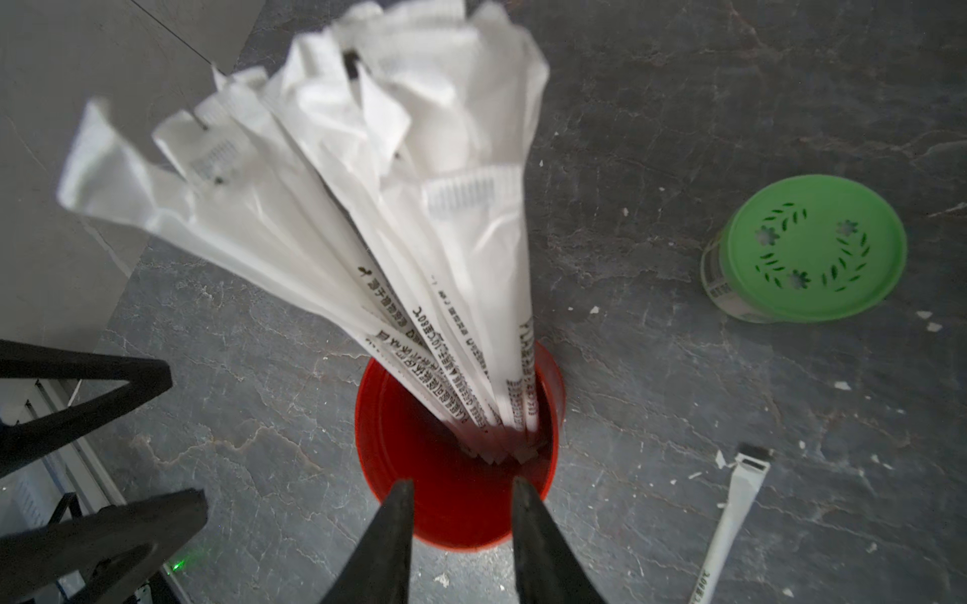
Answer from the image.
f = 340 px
Moving at the same steady speed straight from the camera, which could the gripper reach last, the straws at (366,209) or the green-lidded jar at (806,250)?
a. the green-lidded jar b. the straws

a

Which edge of the photo, left or right, is the green-lidded jar at (806,250) farther from?
a. right b. left

b

Moving sideways, through which edge could the green-lidded jar at (806,250) leave the frame only after the longer trip: left or right?
a. left b. right

a

